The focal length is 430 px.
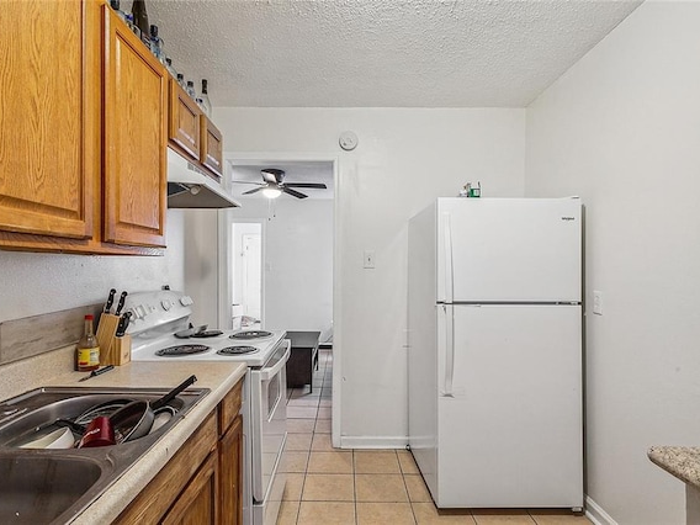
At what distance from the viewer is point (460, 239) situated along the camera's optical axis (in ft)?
7.31

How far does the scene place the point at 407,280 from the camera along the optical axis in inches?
120

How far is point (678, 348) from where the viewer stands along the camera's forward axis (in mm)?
1679

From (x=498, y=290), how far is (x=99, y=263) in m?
1.89

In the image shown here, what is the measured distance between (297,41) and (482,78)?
3.77 ft

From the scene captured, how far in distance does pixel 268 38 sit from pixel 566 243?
1841 mm

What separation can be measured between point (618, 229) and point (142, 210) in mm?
2055

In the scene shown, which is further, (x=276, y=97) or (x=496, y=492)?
(x=276, y=97)

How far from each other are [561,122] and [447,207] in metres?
0.99

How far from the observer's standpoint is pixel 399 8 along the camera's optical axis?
6.23ft

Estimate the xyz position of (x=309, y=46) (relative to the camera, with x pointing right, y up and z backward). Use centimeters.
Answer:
(-21, 113, -222)

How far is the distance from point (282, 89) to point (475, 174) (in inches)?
57.2

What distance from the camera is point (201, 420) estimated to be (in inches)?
47.9

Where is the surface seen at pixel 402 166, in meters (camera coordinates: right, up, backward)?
(0.37, 0.68, -3.07)

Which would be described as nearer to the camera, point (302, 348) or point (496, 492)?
point (496, 492)

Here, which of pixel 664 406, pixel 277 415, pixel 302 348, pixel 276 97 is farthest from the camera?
pixel 302 348

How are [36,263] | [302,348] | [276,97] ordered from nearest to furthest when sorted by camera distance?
[36,263], [276,97], [302,348]

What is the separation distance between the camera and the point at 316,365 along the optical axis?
5165mm

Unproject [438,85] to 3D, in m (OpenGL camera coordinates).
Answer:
(0.55, 1.11, -2.70)

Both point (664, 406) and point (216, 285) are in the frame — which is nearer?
point (664, 406)

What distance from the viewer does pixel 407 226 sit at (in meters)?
3.06

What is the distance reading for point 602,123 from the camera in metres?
2.18

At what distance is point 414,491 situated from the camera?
97.2 inches
